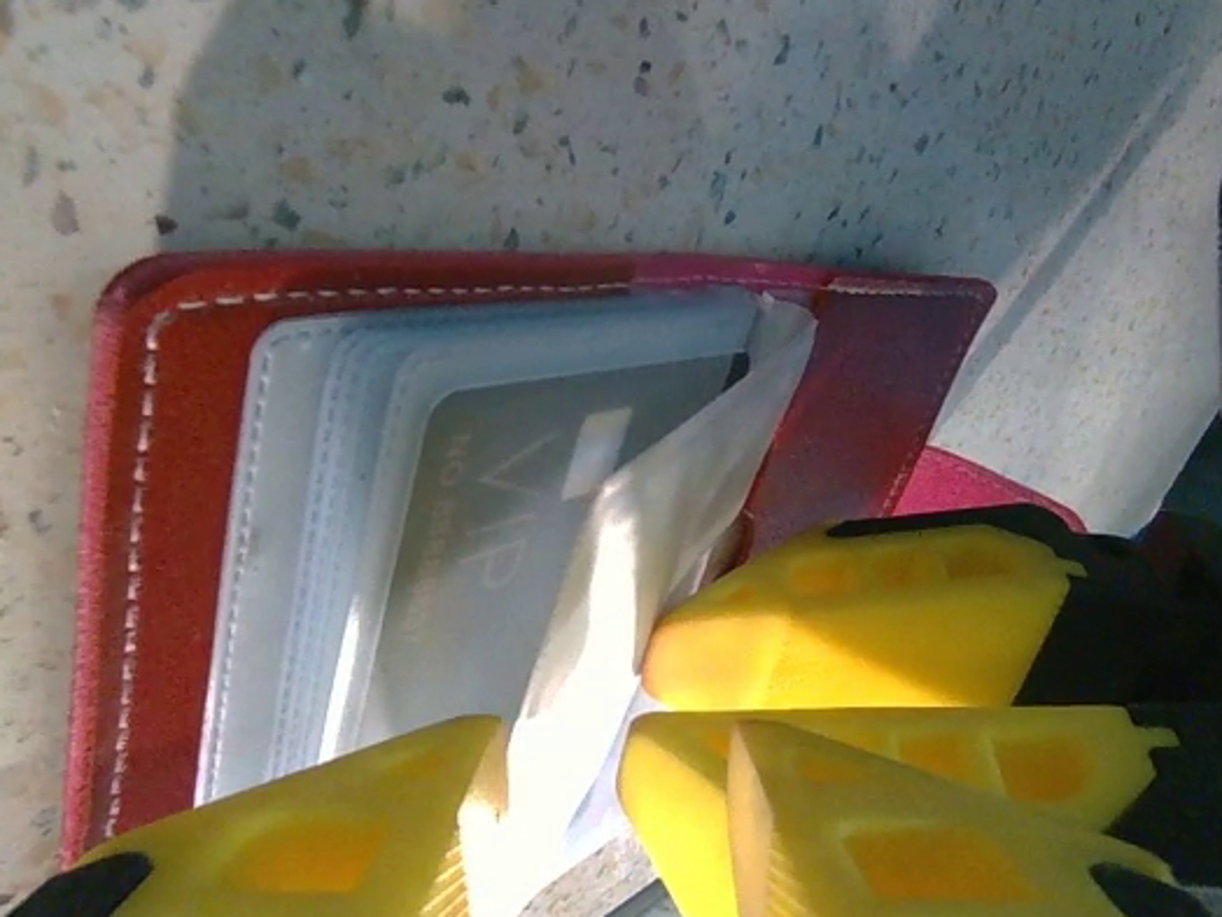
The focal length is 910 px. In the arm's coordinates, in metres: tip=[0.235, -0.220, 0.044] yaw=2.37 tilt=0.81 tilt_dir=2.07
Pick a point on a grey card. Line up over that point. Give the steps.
Grey card: at (467, 558)
Where the gripper would land: (476, 636)
Error right in the picture ~ 0.001 m
Error up in the picture ~ 0.012 m
Picture right, in the arm's axes = (cos(yaw), sin(yaw)) = (cos(2.37), sin(2.37)) = (-0.717, 0.697)
Picture up, in the arm's axes = (-sin(yaw), cos(yaw)) = (-0.697, -0.717)
Move = error right * picture right + error up * picture up = 0.001 * (-0.717, 0.697) + 0.012 * (-0.697, -0.717) = (-0.009, -0.008) m
Target = tip + move = (0.235, -0.220) + (-0.009, -0.008) = (0.226, -0.228) m
Distance to move = sqrt((-0.009)**2 + (-0.008)**2) = 0.012 m
Already lined up (within 0.02 m)? 0.012 < 0.02, so yes
